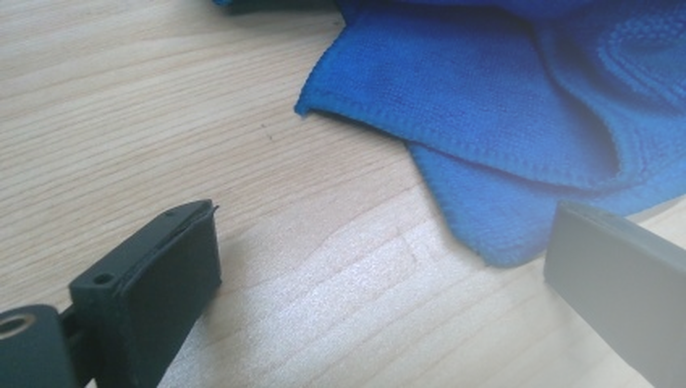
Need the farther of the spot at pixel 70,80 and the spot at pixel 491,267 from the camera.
The spot at pixel 70,80
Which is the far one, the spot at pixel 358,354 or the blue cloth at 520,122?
The blue cloth at 520,122
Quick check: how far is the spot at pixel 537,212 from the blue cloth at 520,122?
3.4 centimeters
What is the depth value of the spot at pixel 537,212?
10.9 centimeters
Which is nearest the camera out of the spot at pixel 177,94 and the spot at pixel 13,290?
The spot at pixel 13,290
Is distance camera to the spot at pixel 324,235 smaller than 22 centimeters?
Yes
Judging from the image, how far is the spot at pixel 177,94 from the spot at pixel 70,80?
4.3 centimeters
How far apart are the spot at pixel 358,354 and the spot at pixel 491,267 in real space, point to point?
4.5 centimeters
